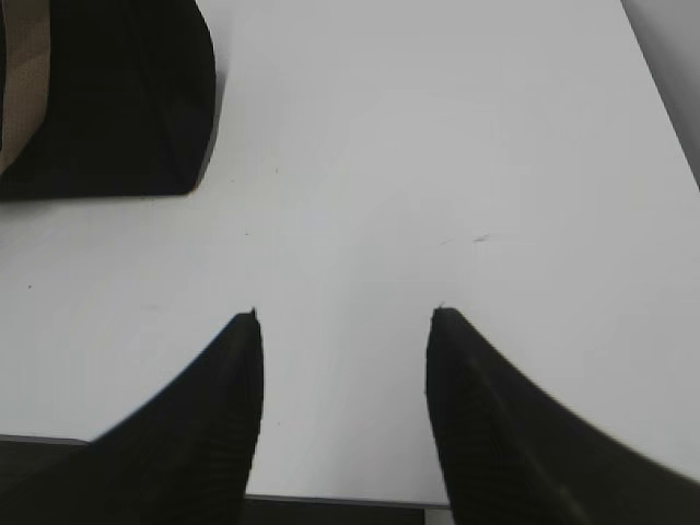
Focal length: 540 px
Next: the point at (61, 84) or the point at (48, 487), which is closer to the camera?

point at (48, 487)

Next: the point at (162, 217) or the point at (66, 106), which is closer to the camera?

point at (66, 106)

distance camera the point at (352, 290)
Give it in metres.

0.355

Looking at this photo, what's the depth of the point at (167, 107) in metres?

0.351

